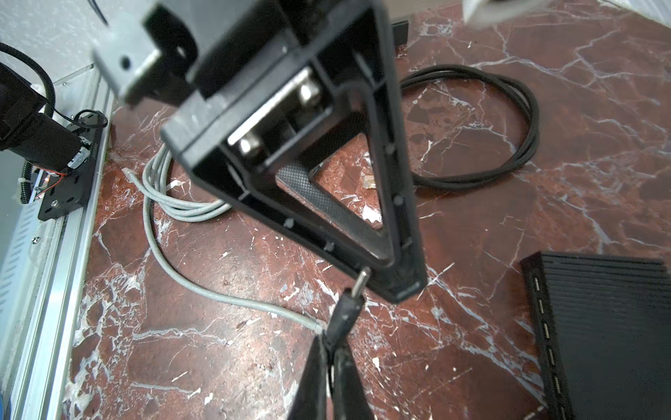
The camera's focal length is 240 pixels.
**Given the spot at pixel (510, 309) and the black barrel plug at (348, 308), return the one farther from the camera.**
The spot at pixel (510, 309) lies farther out.

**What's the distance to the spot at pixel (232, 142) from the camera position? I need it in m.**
Approximately 0.065 m.

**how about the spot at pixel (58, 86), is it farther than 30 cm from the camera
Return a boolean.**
True

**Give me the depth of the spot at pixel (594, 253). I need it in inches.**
7.2 in.

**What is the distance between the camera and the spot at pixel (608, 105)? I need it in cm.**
Close to 22.9 cm.

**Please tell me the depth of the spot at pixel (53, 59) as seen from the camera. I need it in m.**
0.530 m from the camera.

